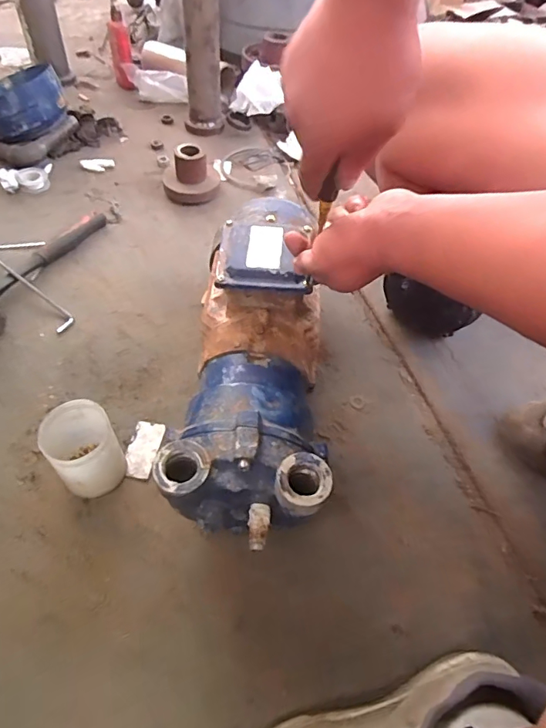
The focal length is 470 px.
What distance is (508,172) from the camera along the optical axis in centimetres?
40.2

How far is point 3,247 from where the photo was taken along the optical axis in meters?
0.83

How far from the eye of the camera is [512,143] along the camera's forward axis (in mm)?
401

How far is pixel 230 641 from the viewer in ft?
1.64

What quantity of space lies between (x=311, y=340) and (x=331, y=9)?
363mm

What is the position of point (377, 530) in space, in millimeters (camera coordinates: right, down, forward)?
(129, 206, 583)

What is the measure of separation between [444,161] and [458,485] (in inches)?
16.04

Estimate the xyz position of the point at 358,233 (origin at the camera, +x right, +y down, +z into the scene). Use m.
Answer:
(0.071, -0.108, 0.391)

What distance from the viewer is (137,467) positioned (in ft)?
1.98

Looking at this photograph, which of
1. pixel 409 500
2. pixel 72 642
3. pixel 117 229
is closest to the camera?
pixel 72 642

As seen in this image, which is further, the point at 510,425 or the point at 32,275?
the point at 32,275

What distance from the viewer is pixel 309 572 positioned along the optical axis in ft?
1.80

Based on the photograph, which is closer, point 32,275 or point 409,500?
point 409,500

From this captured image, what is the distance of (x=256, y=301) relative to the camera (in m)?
0.54

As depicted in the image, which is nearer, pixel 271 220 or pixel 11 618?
pixel 11 618

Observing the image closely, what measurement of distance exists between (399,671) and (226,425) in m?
0.31

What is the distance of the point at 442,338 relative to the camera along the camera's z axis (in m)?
0.77

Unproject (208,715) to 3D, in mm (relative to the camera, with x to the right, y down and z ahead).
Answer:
(-63, 342, 460)

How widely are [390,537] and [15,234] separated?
0.78 m

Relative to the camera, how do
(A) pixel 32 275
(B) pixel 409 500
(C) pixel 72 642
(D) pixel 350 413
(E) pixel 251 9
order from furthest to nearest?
1. (E) pixel 251 9
2. (A) pixel 32 275
3. (D) pixel 350 413
4. (B) pixel 409 500
5. (C) pixel 72 642

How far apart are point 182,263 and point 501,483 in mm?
619

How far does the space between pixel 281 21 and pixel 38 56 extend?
2.298 feet

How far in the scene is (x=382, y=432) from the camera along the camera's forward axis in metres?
0.66
